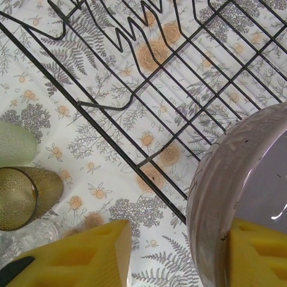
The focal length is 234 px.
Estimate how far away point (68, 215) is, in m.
0.338
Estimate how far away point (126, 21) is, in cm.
33.9
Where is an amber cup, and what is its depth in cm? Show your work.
Pixel: (15, 194)
Opposite edges: (20, 166), (20, 228)
Span in the image = 228 - 166 = 62 px
True span: about 6.9 cm
Distance from the camera = focal length * true span / span in the image = 234 * 6.9 / 62 = 26.0 cm
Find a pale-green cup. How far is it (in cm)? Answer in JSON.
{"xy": [0, 143], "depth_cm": 26.2}
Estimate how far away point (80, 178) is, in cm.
33.8
